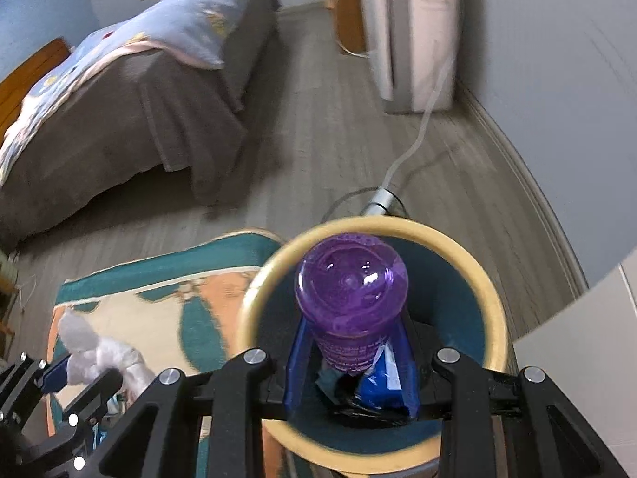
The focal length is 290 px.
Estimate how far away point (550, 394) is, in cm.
5.3
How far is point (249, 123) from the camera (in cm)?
97.3
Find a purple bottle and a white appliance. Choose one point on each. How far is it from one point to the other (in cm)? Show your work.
Purple bottle: pixel (351, 279), depth ≈ 7.8 cm
White appliance: pixel (408, 21), depth ≈ 62.3 cm
Difference in the image plane ≈ 62.4 cm
Depth difference = 62.3 - 7.8 = 54.5 cm
Straight-line distance = √(difference in the image plane² + depth difference²) = √(62.4² + 54.5²) = 82.8 cm
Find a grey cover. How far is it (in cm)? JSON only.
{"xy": [150, 111], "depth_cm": 51.1}
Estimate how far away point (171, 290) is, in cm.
32.6
